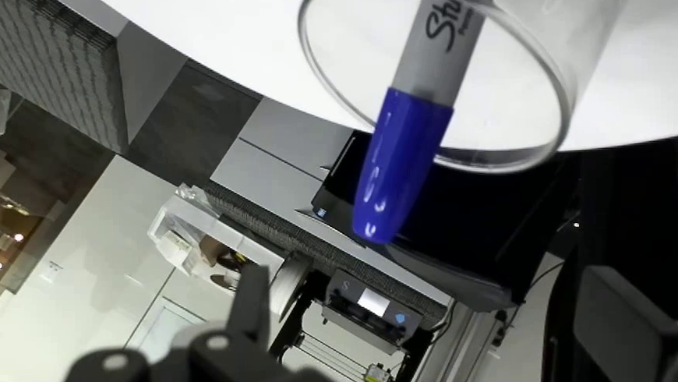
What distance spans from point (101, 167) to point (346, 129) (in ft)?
10.185

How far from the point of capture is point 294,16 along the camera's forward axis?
0.347 meters

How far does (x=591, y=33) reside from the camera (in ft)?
0.482

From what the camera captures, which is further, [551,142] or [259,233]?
[259,233]

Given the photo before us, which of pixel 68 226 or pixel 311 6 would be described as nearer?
pixel 311 6

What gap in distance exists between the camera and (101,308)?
148.23 inches

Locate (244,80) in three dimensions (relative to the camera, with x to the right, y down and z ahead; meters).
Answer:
(-0.076, -0.088, 0.461)

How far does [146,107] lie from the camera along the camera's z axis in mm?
1680

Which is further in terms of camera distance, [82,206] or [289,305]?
[82,206]

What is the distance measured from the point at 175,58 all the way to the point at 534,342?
4.591 feet

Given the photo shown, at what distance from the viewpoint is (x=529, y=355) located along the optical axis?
179.8 cm

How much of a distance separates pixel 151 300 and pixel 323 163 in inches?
100.23

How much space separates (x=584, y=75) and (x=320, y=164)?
5.052 feet

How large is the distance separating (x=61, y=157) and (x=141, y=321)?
4.471 feet

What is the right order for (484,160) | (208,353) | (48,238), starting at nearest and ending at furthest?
(208,353)
(484,160)
(48,238)

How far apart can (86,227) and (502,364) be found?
3208mm

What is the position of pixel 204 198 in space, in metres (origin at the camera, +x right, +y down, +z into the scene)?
(-0.418, 0.023, 1.763)

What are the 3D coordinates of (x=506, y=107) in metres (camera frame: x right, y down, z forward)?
(0.047, -0.023, 0.164)

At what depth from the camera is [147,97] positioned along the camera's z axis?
5.255ft

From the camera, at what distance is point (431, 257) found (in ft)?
3.063

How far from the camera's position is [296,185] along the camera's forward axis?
1670mm

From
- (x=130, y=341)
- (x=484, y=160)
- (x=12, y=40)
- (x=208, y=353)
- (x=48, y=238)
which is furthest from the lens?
(x=48, y=238)

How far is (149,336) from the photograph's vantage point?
3.676 meters
